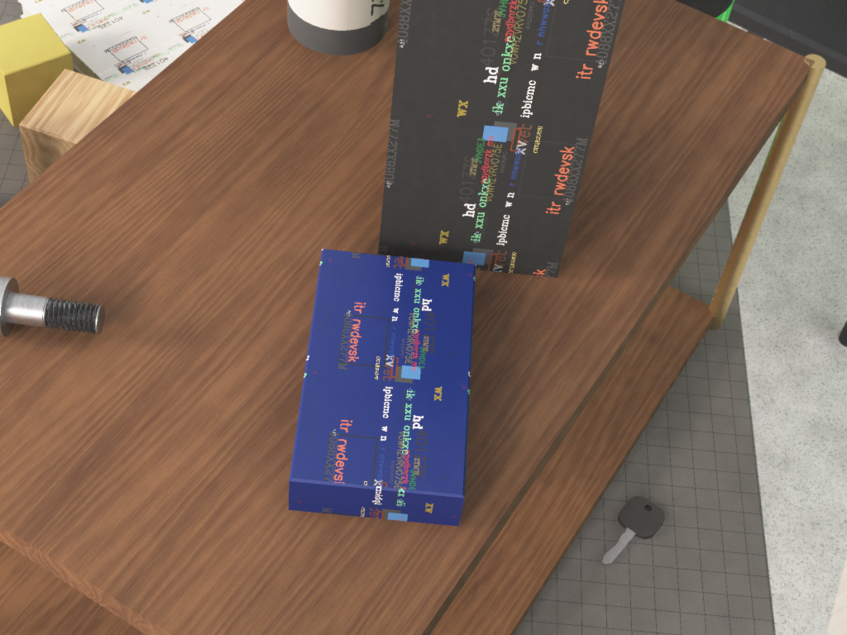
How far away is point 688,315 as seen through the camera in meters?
0.831

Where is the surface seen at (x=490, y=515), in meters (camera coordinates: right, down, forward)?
(0.024, 0.072, 0.510)

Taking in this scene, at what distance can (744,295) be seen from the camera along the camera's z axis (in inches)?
82.89

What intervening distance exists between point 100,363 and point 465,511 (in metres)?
0.150

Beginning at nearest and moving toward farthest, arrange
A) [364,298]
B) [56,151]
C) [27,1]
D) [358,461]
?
[358,461]
[364,298]
[56,151]
[27,1]

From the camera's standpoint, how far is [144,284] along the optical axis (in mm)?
564

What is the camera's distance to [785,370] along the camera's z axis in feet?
6.635

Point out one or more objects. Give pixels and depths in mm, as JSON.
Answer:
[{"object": "bolt", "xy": [45, 311], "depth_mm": 531}, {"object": "block", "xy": [29, 64], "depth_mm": 872}]

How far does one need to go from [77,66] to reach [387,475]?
0.542m

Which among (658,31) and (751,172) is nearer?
(658,31)

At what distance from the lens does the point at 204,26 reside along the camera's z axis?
37.55 inches

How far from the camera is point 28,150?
0.840 metres

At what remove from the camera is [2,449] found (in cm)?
51.0

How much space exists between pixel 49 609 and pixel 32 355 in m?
0.192

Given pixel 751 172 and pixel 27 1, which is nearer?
pixel 27 1

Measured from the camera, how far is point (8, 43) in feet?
2.896

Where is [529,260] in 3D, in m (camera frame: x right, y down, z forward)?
(0.043, -0.023, 0.576)

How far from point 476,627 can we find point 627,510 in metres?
0.114
